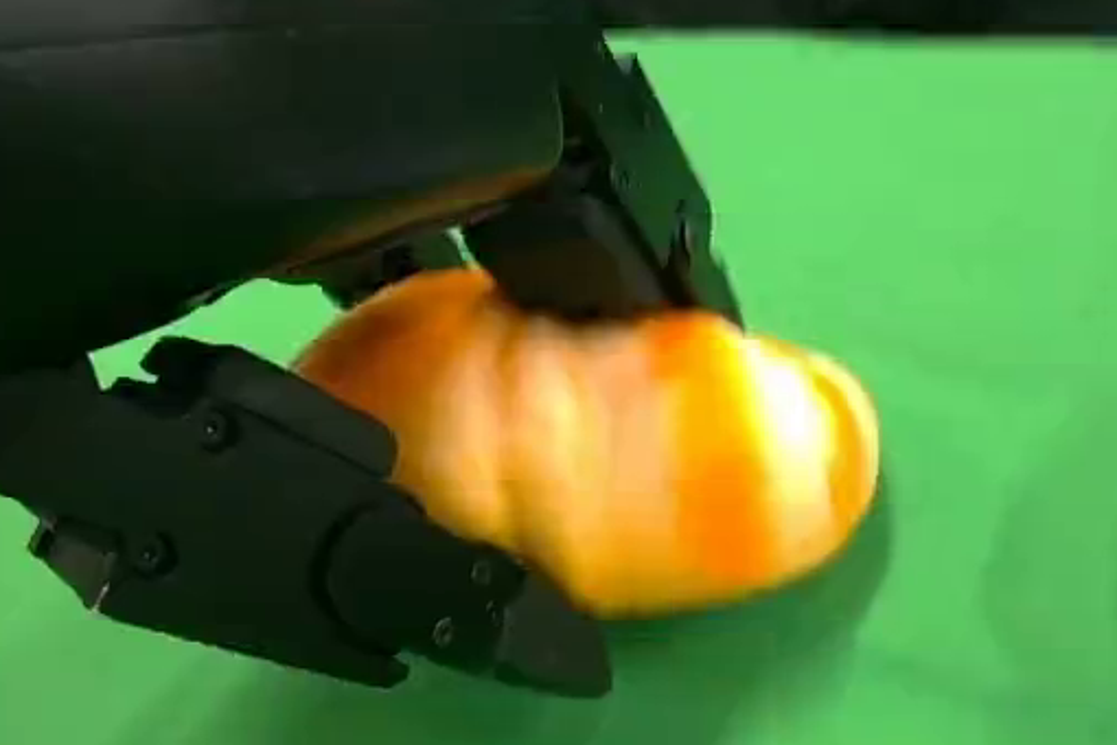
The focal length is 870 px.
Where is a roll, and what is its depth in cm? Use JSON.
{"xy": [601, 443], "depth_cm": 12.1}
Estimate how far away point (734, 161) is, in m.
0.291
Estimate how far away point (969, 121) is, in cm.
28.5
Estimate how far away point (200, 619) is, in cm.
8.5
